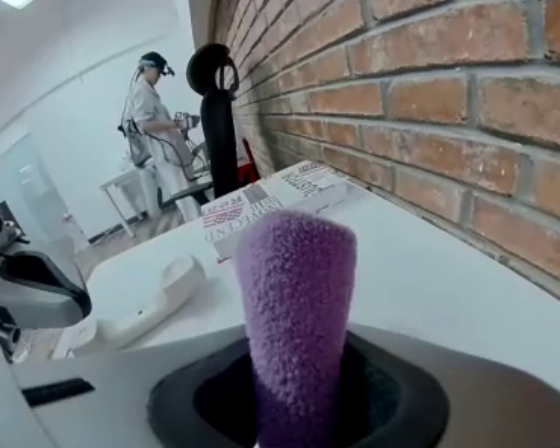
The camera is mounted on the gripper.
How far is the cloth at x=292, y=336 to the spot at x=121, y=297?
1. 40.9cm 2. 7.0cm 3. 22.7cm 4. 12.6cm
1
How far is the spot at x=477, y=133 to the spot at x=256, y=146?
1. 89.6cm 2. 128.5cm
2
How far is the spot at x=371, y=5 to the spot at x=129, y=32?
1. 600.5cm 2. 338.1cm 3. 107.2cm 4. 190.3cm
2
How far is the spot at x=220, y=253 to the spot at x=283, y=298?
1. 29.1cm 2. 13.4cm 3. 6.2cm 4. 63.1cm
1
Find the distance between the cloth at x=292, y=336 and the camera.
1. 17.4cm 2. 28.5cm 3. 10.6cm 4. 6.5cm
4
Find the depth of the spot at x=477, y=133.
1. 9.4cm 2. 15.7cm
2
